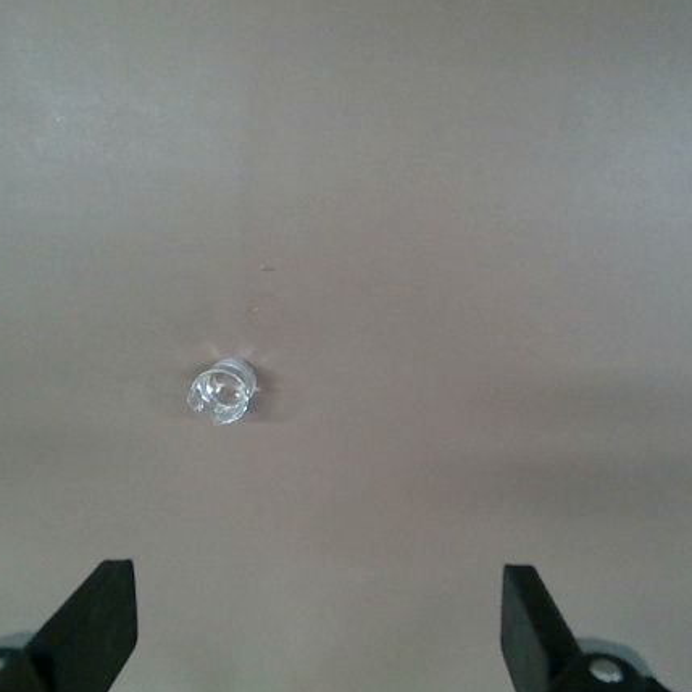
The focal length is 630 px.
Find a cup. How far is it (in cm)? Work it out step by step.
Location: (221, 392)
Edges: (210, 416), (239, 358)
Size in pixels = sqrt((239 - 210)^2 + (416 - 358)^2) = 65 px
Actual size: about 6.2 cm
Depth = focal length * actual size / size in pixels = 630 * 6.2 / 65 = 60.1 cm
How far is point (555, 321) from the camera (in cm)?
57.3
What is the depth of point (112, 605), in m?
0.139
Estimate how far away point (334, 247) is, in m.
0.560
